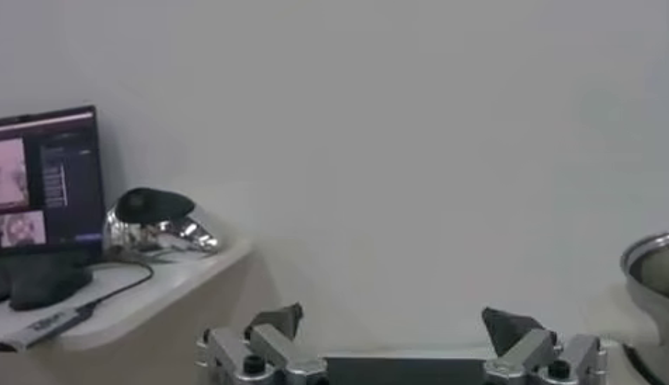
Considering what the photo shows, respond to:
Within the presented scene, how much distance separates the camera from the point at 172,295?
1.888 feet

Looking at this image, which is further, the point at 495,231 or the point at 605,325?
the point at 495,231

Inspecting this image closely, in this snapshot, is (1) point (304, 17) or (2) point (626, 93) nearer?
(2) point (626, 93)

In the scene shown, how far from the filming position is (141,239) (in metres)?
0.739

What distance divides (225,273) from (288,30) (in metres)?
0.418

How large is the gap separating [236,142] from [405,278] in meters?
0.355

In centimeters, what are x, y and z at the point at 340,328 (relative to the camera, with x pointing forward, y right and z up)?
(77.5, 1.2, -22.8)

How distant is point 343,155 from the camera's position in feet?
2.417

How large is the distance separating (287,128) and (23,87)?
50.8 centimetres

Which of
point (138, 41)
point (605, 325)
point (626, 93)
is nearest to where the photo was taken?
point (605, 325)

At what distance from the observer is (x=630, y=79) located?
615 mm

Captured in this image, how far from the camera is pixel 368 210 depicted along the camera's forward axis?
737mm

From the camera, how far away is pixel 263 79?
0.758 m

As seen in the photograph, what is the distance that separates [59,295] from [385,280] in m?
0.446

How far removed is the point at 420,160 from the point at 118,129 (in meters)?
0.528

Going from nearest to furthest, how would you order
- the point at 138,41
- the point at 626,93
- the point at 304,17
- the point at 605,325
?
1. the point at 605,325
2. the point at 626,93
3. the point at 304,17
4. the point at 138,41

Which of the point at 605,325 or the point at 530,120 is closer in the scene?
the point at 605,325

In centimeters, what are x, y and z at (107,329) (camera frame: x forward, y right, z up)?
(48.0, -22.6, -13.7)

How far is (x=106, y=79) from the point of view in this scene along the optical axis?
2.740 feet

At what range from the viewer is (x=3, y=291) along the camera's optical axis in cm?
64.2

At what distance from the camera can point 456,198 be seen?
698 mm

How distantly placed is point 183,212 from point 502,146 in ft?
1.629

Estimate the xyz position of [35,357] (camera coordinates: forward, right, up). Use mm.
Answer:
(961, -591, -328)
